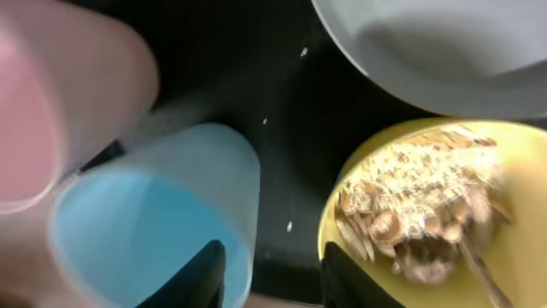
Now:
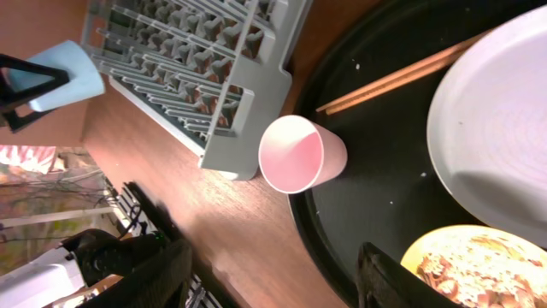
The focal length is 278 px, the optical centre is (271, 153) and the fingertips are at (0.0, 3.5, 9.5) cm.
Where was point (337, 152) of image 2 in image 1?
[117, 59]
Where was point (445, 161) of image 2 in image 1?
[339, 15]
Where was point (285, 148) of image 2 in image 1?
out of view
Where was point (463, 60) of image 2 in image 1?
out of view
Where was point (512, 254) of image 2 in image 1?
[455, 141]
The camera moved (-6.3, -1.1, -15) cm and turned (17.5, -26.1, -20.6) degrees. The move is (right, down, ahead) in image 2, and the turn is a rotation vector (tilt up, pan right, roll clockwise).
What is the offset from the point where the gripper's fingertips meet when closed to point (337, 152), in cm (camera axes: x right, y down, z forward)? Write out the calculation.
Same point in image 1: (117, 59)
Lens distortion: small
Corrected for the turn = (117, 59) rotated by (-17.5, 26.1, 20.6) degrees = (281, 133)
Parallax in x = 281 − 337 = -56 px
Pixels from centre = 281 − 271 = 10 px
Depth = (focal length × move right − pixels from centre × move ahead) ÷ parallax = (278 × (-6.3) − 10 × (-15)) ÷ (-56) = (-1751.4 − (-150)) ÷ (-56) = -1601.4 ÷ (-56) = 28.6 cm
Right of the camera = (x − centre x) × depth ÷ focal length = (337 − 271) × 28.6 ÷ 278 = 6.8 cm
Down from the camera = (y − centre y) × depth ÷ focal length = (152 − 153) × 28.6 ÷ 278 = -0.1 cm
Offset = (right, down, depth) − fingertips = (6.8, -0.1, 28.6) − (0.0, 3.5, 9.5) = (6.8, -3.6, 19.1) cm
Between the fingers? no
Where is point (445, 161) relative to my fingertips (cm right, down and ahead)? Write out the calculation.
Same point in image 1: (339, 15)
Lens distortion: small
Corrected for the turn = (339, 15) rotated by (-17.5, 26.1, 20.6) degrees = (527, 148)
Parallax in x = 527 − 445 = 82 px
Pixels from centre = 527 − 271 = 256 px
Depth = (focal length × move right − pixels from centre × move ahead) ÷ parallax = (278 × (-6.3) − 256 × (-15)) ÷ 82 = (-1751.4 − (-3840)) ÷ 82 = 2088.6 ÷ 82 = 25.5 cm
Right of the camera ≈ 16.2 cm
Down from the camera ≈ 0.7 cm
Offset = (right, down, depth) − fingertips = (16.2, 0.7, 25.5) − (0.0, 3.5, 9.5) = (16.2, -2.8, 16.0) cm
Between the fingers? no
